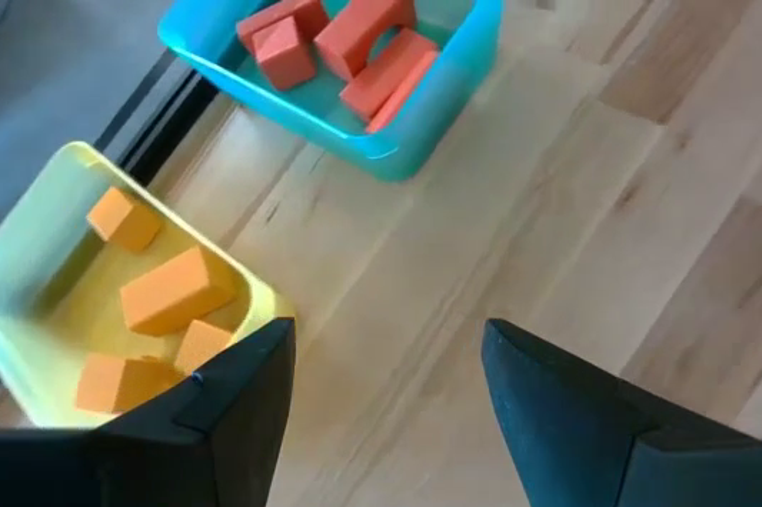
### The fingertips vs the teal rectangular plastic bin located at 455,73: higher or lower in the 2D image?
Lower.

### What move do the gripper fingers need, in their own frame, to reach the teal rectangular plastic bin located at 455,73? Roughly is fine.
Right by 41 millimeters, then up by 65 millimeters, then forward by 159 millimeters.

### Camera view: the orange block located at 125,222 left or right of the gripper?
Left.

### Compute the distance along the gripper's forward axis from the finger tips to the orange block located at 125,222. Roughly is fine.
193 millimeters.

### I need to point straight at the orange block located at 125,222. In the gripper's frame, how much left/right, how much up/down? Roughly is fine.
Left by 160 millimeters, then down by 23 millimeters.

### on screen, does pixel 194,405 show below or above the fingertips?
Below.

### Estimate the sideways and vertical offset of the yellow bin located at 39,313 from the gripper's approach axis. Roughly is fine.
Left by 233 millimeters, then down by 89 millimeters.

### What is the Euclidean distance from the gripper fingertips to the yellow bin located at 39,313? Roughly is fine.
316 millimeters.

